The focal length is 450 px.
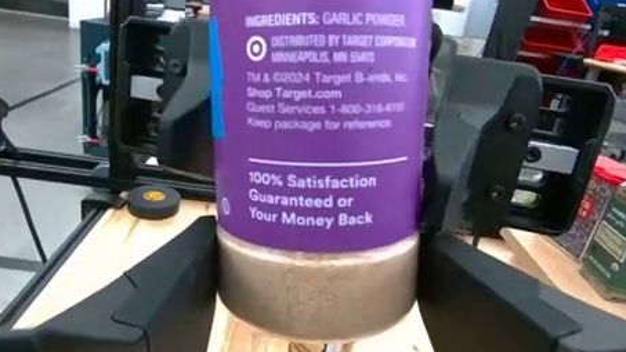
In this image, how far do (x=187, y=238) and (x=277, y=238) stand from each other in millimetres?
20

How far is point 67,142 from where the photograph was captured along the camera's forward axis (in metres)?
2.90

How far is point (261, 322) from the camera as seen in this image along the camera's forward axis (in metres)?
0.09

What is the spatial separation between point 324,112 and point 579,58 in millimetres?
4431

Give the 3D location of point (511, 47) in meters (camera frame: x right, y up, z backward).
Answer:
(1.745, 1.138, -4.072)

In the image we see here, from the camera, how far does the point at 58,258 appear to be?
0.51 metres

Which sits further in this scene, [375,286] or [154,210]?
[154,210]

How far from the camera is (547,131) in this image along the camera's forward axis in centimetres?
17.6

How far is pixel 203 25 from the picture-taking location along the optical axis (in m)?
0.16

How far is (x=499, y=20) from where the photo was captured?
4.15 meters

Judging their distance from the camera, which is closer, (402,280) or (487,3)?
(402,280)

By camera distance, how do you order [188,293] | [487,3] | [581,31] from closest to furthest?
1. [188,293]
2. [581,31]
3. [487,3]

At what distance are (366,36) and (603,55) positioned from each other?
4480 mm

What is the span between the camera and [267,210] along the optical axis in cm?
8.7

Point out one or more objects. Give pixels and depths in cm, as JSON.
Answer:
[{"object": "jar", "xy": [322, 148], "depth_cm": 8.3}]

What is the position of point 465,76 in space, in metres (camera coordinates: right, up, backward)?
(0.048, 0.032, -0.147)

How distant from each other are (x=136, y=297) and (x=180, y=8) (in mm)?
2712

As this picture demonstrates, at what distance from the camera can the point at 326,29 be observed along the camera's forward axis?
0.257ft
